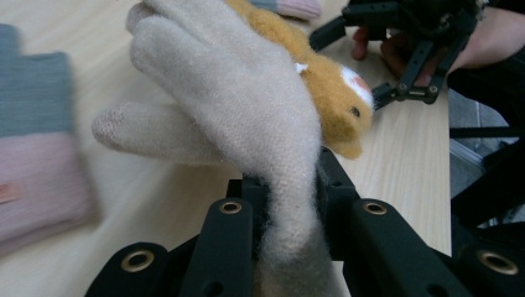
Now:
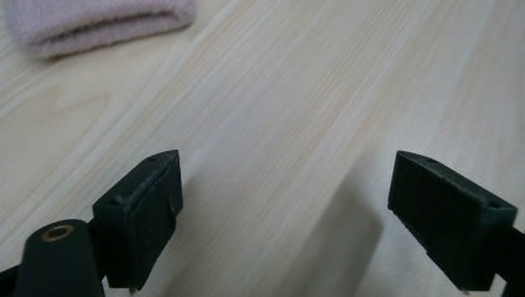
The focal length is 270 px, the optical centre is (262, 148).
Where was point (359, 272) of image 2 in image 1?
out of view
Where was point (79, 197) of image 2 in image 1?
out of view
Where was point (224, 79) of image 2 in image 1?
hidden
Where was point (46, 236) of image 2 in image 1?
on the gripper
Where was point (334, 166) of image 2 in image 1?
out of view
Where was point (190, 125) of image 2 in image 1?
out of view
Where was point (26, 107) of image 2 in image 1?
out of view
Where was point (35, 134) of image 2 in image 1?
out of view
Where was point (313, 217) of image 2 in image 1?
out of view
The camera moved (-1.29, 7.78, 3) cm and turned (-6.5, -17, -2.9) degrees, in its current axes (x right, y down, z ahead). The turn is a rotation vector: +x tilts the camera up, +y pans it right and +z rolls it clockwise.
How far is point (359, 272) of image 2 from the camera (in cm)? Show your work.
Same point in image 1: out of view, so can't triangulate
Depth: about 10.1 cm
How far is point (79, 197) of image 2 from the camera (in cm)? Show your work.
Same point in image 1: out of view, so can't triangulate
Depth: about 10.3 cm
